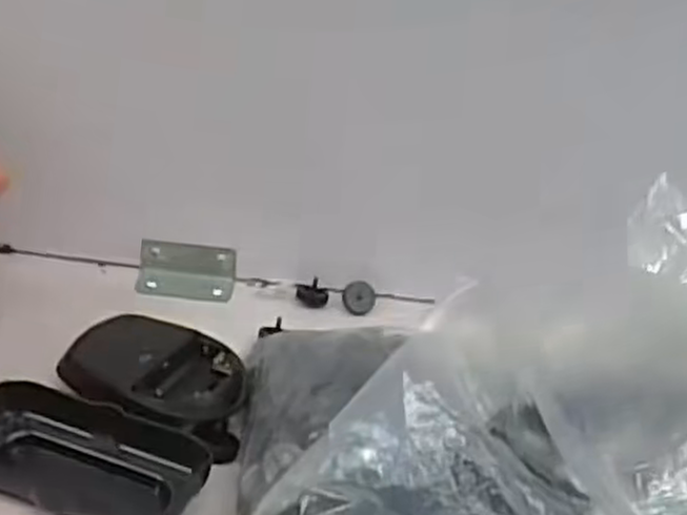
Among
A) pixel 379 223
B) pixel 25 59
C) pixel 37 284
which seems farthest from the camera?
pixel 379 223

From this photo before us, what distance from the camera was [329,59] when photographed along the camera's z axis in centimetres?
70.9

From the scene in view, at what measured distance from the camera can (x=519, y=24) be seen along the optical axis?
667 mm

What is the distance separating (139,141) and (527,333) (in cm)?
34.7

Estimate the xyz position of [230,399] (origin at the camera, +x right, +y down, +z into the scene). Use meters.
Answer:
(-0.055, 0.069, 0.391)

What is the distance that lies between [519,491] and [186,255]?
0.865 feet

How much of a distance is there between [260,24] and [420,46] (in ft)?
0.462

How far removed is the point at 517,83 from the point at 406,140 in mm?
99

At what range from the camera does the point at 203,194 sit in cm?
67.7

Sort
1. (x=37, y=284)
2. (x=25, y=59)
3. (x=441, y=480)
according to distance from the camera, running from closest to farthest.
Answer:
(x=441, y=480) → (x=37, y=284) → (x=25, y=59)

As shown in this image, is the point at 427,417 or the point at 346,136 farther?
the point at 346,136

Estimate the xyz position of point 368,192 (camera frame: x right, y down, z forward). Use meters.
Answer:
(0.021, -0.055, 0.689)

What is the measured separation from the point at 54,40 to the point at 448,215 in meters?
0.345

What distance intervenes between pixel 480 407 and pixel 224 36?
0.453 m

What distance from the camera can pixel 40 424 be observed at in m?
0.375

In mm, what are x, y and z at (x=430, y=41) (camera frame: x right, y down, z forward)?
(74, -184, 693)

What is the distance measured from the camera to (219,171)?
2.244ft

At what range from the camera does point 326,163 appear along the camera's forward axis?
698mm

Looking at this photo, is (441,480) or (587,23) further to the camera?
(587,23)

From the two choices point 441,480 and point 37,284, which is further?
point 37,284

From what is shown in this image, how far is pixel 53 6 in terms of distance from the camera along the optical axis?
0.633m

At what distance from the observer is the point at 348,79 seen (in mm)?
707

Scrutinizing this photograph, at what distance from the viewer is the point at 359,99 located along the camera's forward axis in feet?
2.302
